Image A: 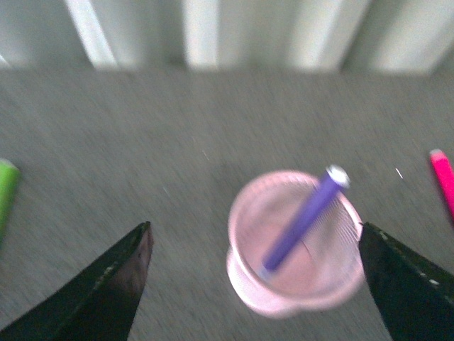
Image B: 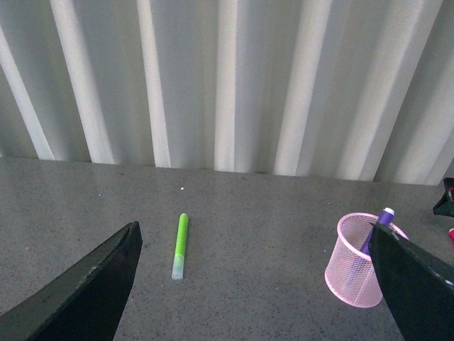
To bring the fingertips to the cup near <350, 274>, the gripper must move 15 cm to the right, 22 cm down and 17 cm forward.
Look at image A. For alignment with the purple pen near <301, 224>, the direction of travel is right.
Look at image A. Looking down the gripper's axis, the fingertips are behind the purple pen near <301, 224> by 7 cm.
